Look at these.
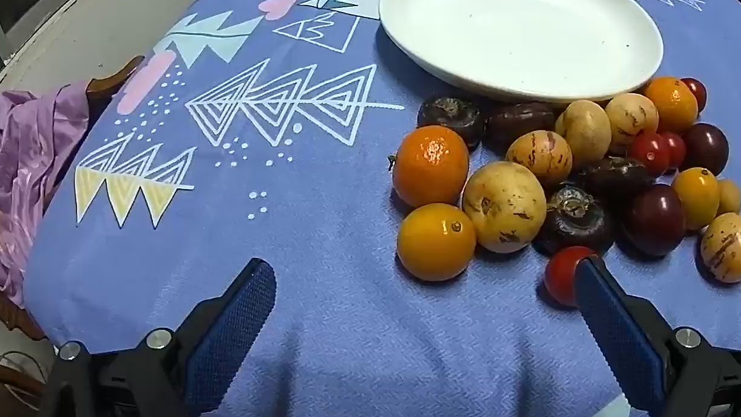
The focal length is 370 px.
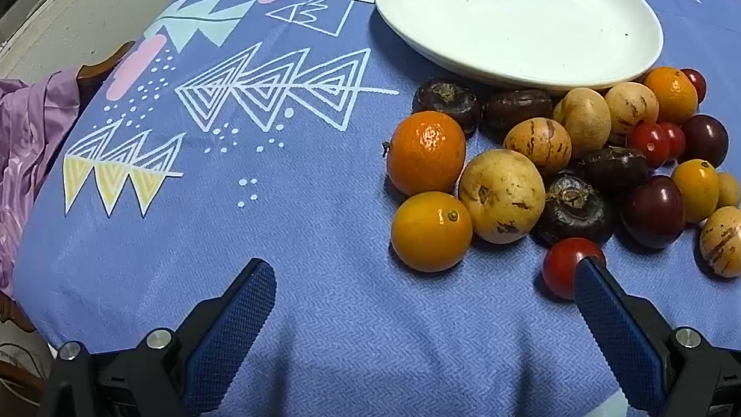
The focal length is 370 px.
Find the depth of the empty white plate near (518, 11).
about 32cm

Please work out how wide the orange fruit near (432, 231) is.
about 4cm

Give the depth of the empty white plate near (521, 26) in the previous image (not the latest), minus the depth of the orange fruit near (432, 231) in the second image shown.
17cm

